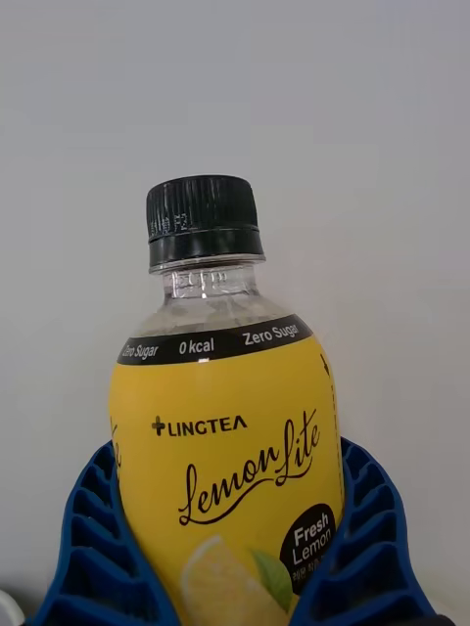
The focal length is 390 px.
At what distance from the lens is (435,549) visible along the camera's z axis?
0.591ft

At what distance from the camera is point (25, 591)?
0.713 feet

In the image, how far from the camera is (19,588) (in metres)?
0.218

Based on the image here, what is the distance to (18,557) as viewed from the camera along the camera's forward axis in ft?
0.698
